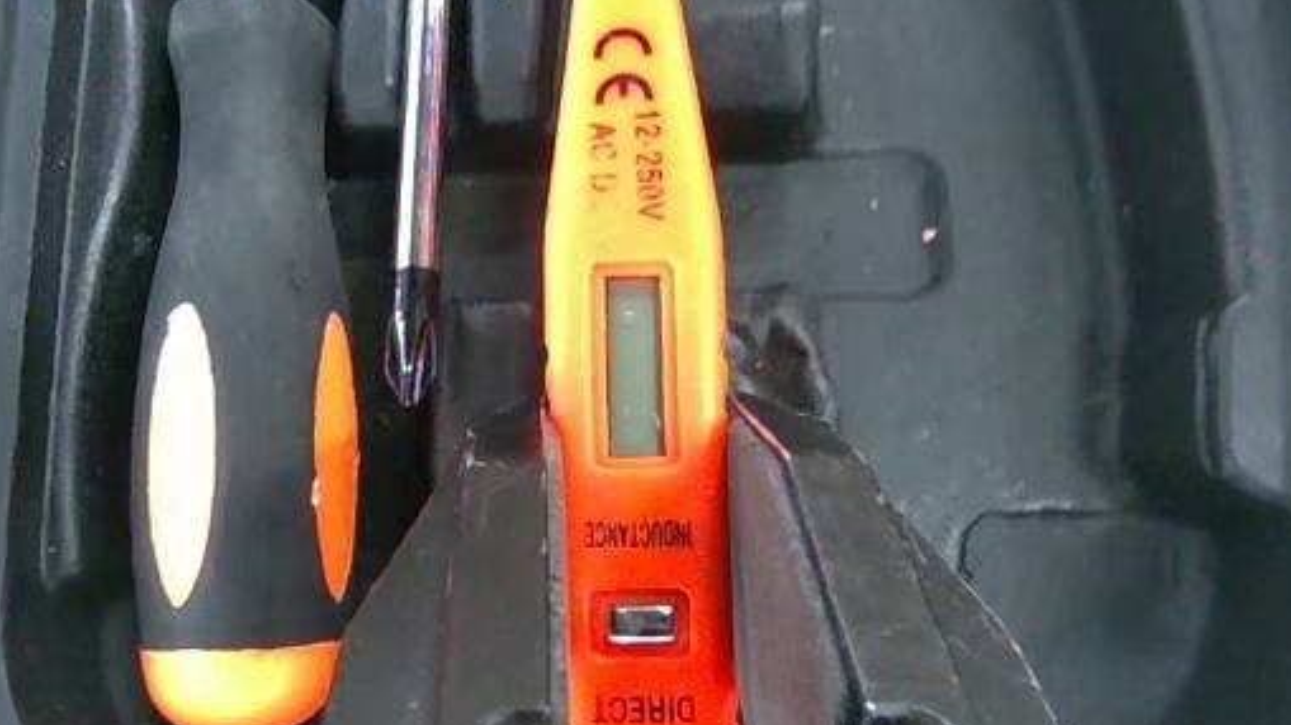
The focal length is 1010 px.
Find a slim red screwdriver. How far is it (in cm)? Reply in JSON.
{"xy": [632, 249], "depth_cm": 9.0}
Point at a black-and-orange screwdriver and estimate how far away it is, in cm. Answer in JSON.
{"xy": [239, 505], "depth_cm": 9.9}
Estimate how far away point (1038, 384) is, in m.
0.115
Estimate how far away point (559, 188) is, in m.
0.093
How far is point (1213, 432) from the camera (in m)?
0.102
